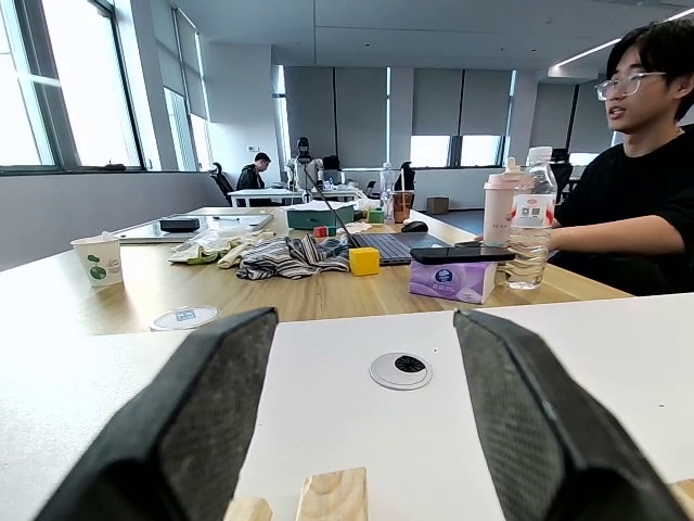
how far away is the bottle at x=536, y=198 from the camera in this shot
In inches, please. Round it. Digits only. 20
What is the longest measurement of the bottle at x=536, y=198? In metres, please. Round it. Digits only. 0.23
